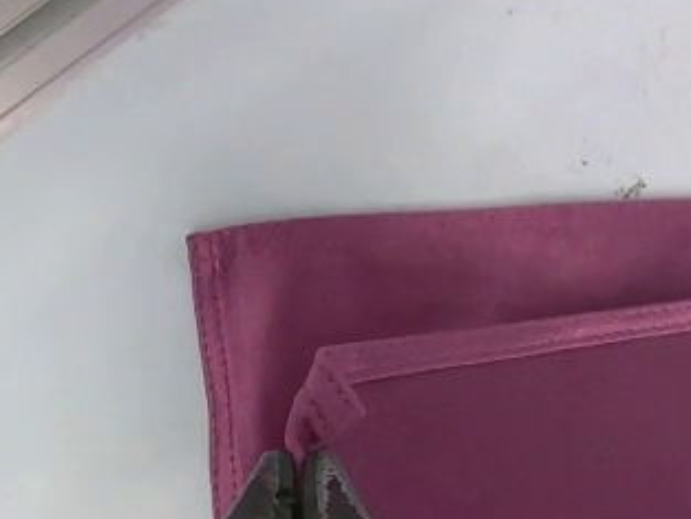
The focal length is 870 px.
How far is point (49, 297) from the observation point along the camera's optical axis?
0.21 m

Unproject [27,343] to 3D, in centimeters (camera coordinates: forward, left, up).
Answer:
(20.6, 7.8, -2.0)

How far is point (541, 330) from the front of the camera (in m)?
0.22

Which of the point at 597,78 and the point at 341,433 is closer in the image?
the point at 341,433

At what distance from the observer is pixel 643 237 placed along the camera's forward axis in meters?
0.23

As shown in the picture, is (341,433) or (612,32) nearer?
(341,433)

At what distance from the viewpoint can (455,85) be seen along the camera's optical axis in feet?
0.73

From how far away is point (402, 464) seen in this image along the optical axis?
21.0 cm

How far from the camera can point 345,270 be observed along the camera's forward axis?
21.5 cm

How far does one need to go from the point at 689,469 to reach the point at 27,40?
0.22 m

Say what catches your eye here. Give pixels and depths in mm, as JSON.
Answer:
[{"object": "napkin", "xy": [654, 456], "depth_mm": 222}]

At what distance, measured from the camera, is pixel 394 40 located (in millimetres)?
223

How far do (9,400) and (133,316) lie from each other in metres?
0.04

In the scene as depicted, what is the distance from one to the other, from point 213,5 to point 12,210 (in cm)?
7.0

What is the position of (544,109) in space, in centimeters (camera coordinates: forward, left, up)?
(22.6, -5.0, 3.7)

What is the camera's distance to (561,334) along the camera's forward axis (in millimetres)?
221

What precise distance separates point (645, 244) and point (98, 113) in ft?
0.46
